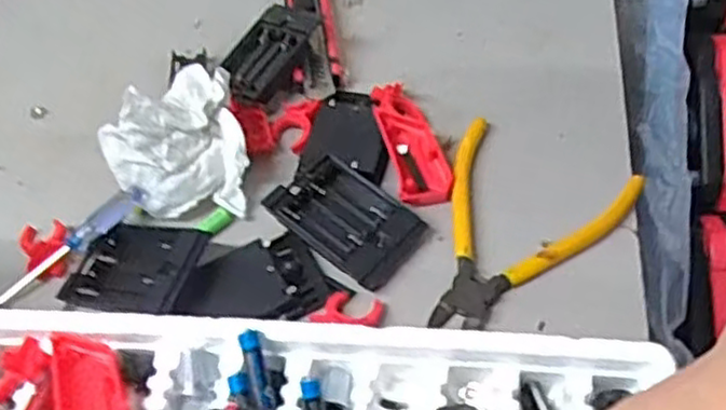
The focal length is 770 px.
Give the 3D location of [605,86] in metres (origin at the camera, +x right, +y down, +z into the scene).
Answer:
(0.161, -0.078, 0.512)

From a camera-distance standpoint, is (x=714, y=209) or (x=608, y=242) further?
(x=714, y=209)

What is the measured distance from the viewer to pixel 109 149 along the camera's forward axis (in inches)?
17.90

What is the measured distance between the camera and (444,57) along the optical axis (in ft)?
1.750

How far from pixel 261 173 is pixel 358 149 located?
0.063 m

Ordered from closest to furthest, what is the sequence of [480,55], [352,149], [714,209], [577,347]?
[577,347] → [352,149] → [480,55] → [714,209]

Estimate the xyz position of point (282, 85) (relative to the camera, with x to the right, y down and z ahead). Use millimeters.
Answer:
(-56, -82, 534)

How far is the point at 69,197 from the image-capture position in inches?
19.34

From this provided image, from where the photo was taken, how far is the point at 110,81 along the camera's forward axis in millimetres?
552

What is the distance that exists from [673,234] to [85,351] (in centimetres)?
41.4

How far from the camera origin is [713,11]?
2.031 feet

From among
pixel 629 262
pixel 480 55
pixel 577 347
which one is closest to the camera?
pixel 577 347

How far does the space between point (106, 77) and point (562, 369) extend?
379mm

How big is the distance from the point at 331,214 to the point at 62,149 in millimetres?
201

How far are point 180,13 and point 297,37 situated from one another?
0.116 m

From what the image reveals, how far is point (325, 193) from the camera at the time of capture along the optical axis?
1.504ft

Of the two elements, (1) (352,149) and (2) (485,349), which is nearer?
(2) (485,349)

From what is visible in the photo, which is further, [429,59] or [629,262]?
[429,59]

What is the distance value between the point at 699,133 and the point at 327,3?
1.031 ft

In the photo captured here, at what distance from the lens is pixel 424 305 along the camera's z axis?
0.419 metres

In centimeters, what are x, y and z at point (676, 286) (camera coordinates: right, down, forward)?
(23.0, 6.0, 56.7)

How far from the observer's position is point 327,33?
0.536 meters

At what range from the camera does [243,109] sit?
49.8 centimetres
